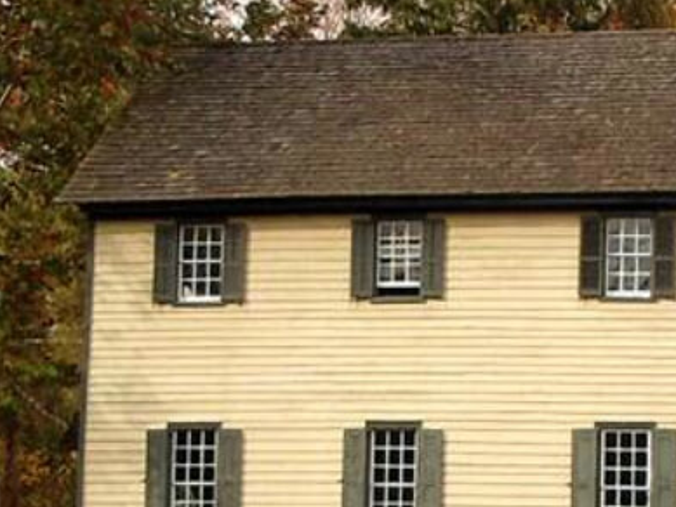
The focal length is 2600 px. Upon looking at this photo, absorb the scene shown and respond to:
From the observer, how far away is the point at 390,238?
29.6 meters

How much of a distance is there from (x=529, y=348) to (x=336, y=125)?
3799mm

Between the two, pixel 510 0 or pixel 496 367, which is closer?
pixel 496 367

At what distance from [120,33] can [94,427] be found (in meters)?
4.76

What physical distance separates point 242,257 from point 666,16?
49.7 ft

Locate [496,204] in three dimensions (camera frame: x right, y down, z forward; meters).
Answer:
(1.77, -0.55, 29.03)

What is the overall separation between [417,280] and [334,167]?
1.67 m

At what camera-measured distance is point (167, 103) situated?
31870 millimetres

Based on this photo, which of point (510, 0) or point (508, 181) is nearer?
point (508, 181)

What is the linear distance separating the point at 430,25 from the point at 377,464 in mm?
13087

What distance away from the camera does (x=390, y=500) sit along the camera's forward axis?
29.3 m

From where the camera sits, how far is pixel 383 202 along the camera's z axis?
29423 millimetres

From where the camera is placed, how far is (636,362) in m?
28.6

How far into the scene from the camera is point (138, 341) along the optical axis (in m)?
30.4

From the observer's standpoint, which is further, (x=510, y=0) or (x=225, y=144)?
(x=510, y=0)

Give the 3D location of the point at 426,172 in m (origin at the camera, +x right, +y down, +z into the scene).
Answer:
(1.01, -0.92, 29.50)

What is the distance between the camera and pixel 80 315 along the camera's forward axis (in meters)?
33.3

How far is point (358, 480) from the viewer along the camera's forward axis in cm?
2920

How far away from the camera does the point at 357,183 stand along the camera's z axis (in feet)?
96.8

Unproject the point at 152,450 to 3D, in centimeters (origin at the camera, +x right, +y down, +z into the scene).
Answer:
(-212, 227, 3008)

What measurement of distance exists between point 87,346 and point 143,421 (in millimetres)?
1160
